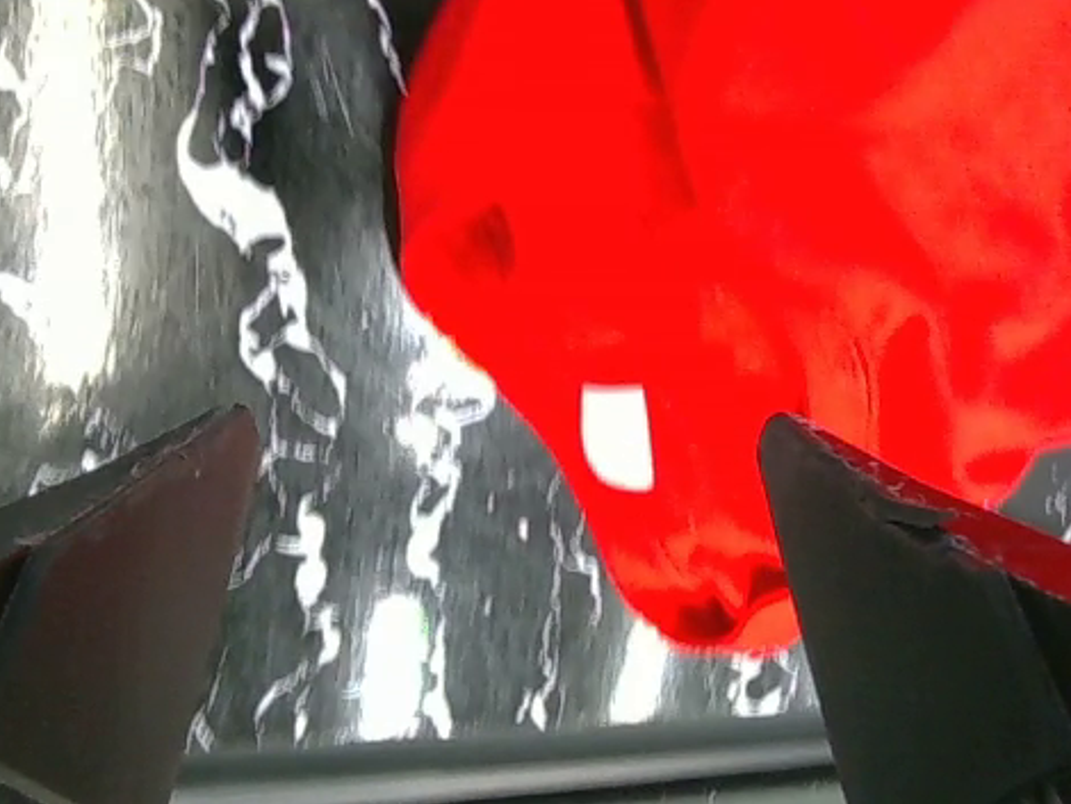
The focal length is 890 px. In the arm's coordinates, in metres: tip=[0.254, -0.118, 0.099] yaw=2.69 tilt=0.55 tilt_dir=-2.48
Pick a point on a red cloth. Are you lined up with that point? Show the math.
Red cloth: pixel (826, 94)
Where the gripper would land: (428, 288)
Error right in the image ≈ 0.086 m
Error up in the image ≈ 0.049 m
Image right, in the arm's axes = (cos(yaw), sin(yaw)) = (cos(2.69), sin(2.69)) = (-0.900, 0.436)
Image up, in the arm's axes = (-sin(yaw), cos(yaw)) = (-0.436, -0.900)
Move = error right * image right + error up * image up = 0.086 * (-0.900, 0.436) + 0.049 * (-0.436, -0.900) = (-0.099, -0.007) m
New position = tip + move = (0.254, -0.118) + (-0.099, -0.007) = (0.155, -0.125) m
Length of the move = sqrt((-0.099)^2 + (-0.007)^2) = 0.099 m
Lined up (within 0.02 m)? 0.099 >= 0.02, so no
